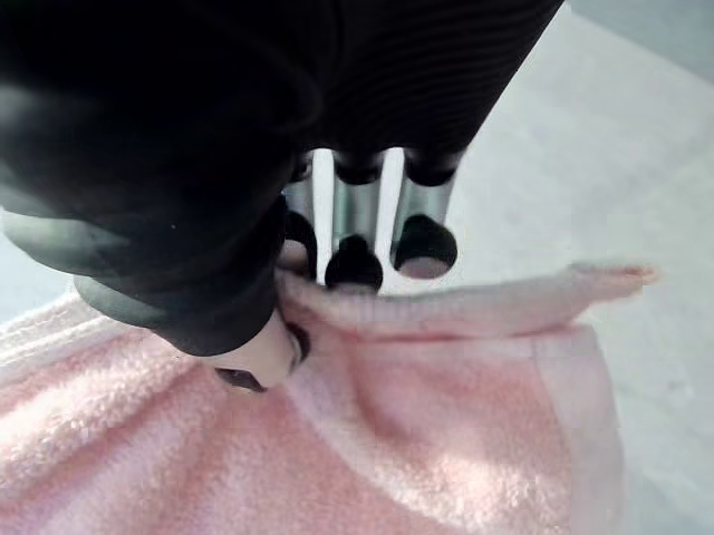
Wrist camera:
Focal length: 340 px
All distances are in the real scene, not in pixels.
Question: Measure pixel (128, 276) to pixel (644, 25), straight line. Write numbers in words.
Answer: Seventy-five centimetres

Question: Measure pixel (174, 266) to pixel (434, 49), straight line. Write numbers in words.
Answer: Six centimetres

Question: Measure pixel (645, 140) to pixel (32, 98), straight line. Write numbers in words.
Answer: Fifty-nine centimetres

